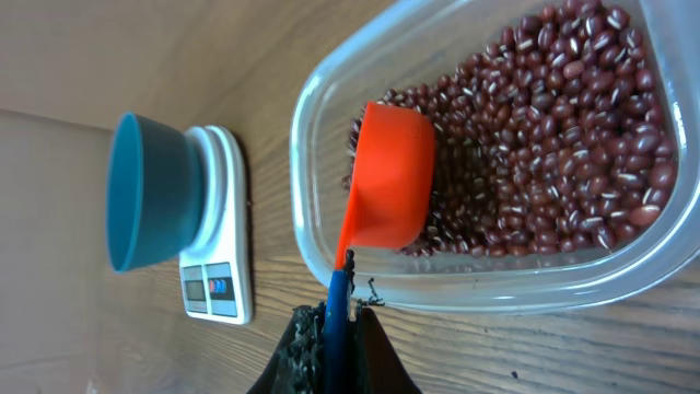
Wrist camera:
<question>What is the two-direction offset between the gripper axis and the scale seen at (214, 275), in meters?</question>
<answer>The sideways and vertical offset from the gripper's axis to the scale seen at (214, 275) is 0.144 meters to the left and 0.165 meters down.</answer>
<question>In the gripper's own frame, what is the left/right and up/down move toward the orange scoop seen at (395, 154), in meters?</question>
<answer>To line the gripper up with the orange scoop seen at (395, 154) in its own frame, it should move 0.018 meters to the right and 0.029 meters up.</answer>
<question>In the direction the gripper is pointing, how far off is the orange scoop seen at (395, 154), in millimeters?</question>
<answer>The orange scoop seen at (395, 154) lies ahead of the gripper tips, along the gripper axis, by 58 millimeters.</answer>
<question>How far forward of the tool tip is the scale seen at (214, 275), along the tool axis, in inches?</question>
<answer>The scale seen at (214, 275) lies ahead of the gripper tips, along the gripper axis, by 9.4 inches.</answer>
